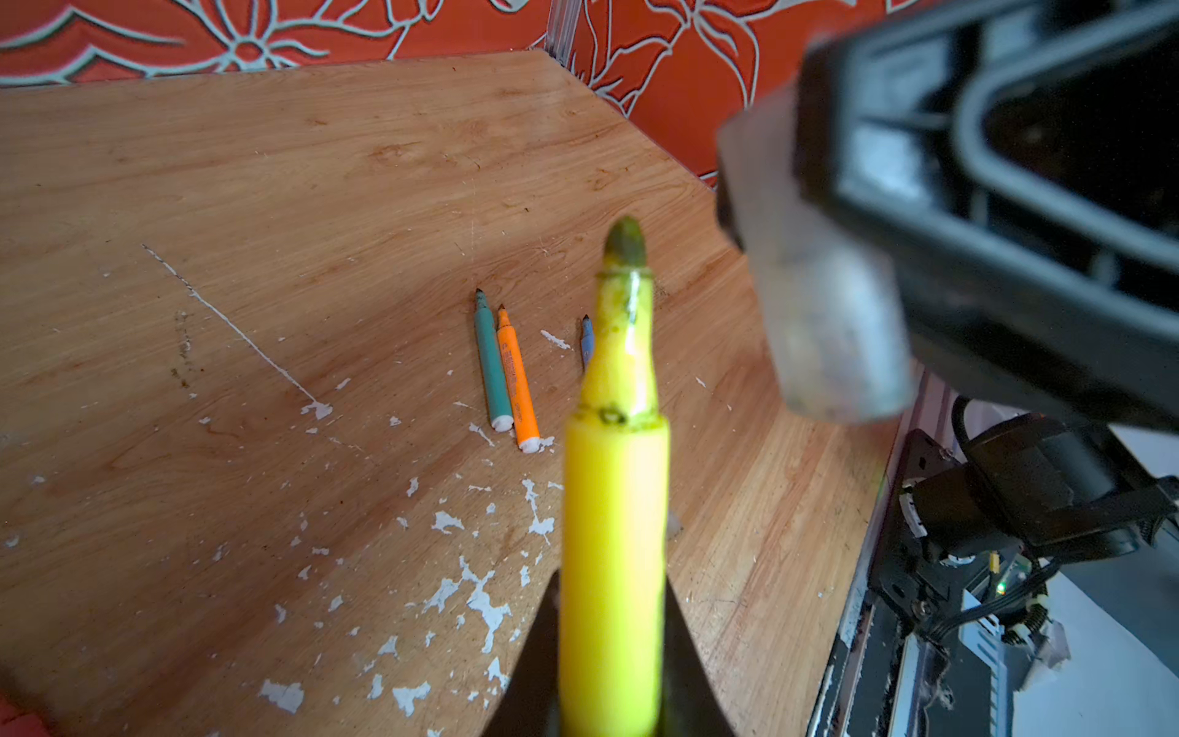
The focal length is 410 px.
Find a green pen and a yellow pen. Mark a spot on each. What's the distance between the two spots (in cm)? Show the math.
Green pen: at (492, 365), depth ~ 31.1 cm
Yellow pen: at (617, 511), depth ~ 5.3 cm
Gap across the image ~ 8.3 cm
Depth gap = 31.1 - 5.3 = 25.8 cm
Total distance = sqrt(gap across the image**2 + depth gap**2) = sqrt(8.3**2 + 25.8**2) = 27.1 cm
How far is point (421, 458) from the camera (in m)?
0.269
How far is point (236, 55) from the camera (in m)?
0.433
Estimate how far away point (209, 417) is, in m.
0.244
